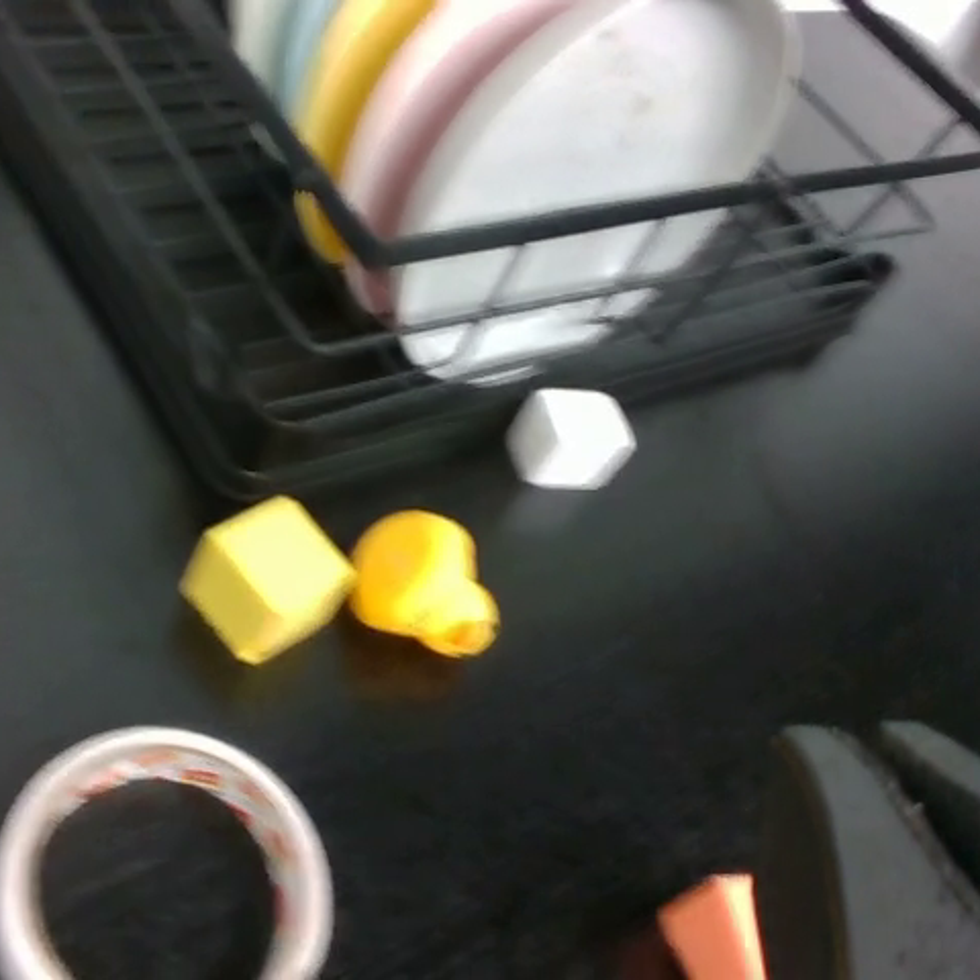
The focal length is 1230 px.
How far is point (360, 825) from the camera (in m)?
0.406
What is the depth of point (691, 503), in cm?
56.4
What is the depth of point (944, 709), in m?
0.538
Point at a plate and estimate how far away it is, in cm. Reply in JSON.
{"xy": [627, 101], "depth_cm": 48.6}
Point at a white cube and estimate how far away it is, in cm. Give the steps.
Pixel: (570, 437)
Edge pixels: (569, 487), (574, 391)
Size in the image = √((574 − 569)² + (487 − 391)²) = 96 px
Physical size ≈ 4.2 cm
Distance = focal length × physical size ÷ size in the image = 1230 × 4.2 ÷ 96 = 53.8 cm
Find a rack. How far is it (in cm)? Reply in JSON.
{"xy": [237, 358], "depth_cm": 49.8}
